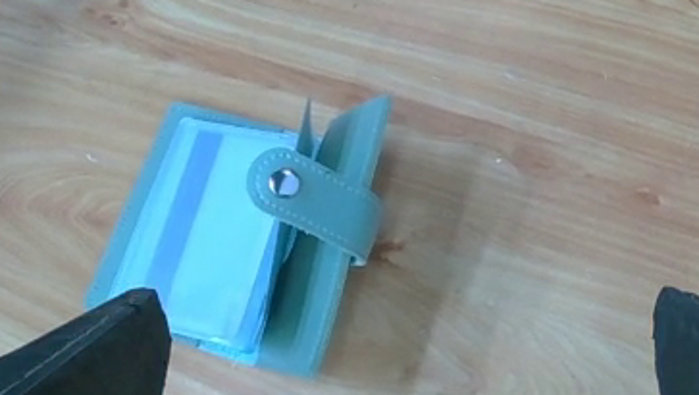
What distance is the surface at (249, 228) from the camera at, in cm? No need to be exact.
35 centimeters
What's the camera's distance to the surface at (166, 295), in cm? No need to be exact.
35 centimeters
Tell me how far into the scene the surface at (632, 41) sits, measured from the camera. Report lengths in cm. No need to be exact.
35 centimeters
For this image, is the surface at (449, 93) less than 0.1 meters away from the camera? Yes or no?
no
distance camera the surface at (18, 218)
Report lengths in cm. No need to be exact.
40 centimeters
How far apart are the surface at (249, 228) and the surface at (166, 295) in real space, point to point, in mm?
44 millimeters
